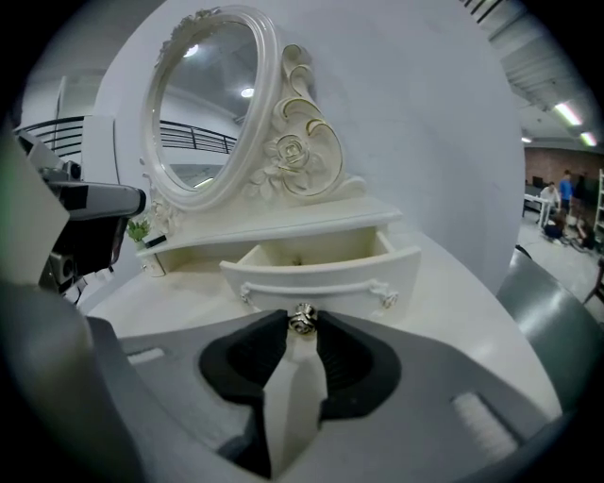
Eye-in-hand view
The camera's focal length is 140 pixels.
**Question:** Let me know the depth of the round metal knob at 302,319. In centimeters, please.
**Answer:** Around 10.0 centimeters.

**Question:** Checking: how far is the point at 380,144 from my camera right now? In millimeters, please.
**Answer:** The camera is 209 millimeters from the point at 380,144.

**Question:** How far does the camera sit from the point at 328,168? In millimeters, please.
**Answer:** Maybe 238 millimeters.

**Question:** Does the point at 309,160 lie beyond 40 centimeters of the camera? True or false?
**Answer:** false

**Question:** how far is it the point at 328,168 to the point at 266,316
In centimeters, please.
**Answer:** It's about 24.5 centimeters.

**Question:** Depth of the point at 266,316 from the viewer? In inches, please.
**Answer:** Depth: 3.6 inches.

